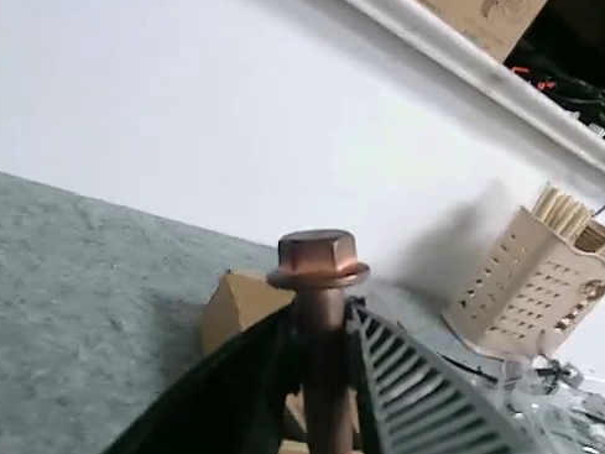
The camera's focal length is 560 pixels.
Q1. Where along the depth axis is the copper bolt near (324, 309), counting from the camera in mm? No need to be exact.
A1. 122

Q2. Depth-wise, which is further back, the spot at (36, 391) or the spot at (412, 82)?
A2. spot at (412, 82)

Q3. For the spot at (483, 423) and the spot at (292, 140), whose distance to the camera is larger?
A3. spot at (292, 140)

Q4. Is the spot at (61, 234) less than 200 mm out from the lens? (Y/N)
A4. N

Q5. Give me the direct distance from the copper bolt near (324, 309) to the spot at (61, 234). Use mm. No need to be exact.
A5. 318

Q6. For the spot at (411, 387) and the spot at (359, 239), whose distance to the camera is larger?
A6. spot at (359, 239)

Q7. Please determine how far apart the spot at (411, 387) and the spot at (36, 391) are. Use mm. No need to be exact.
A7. 229

